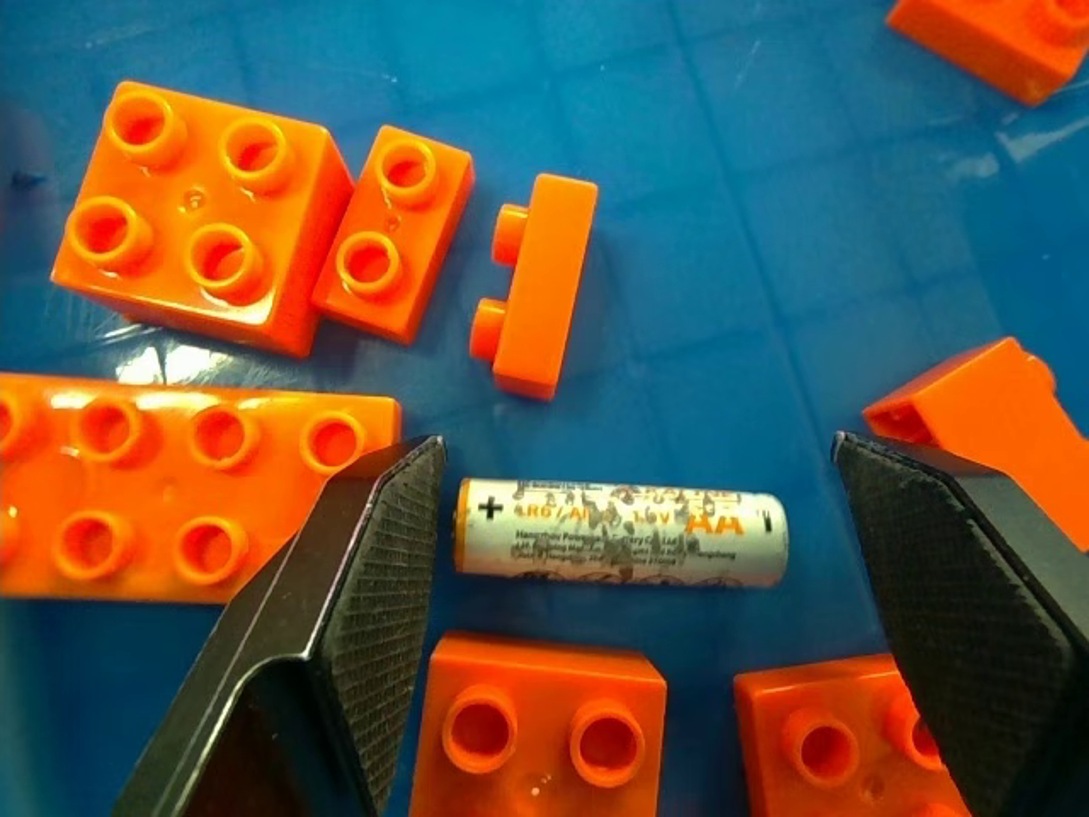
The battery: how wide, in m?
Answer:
0.015 meters.
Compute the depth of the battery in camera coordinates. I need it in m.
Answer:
0.098 meters.
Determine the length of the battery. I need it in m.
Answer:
0.049 meters.
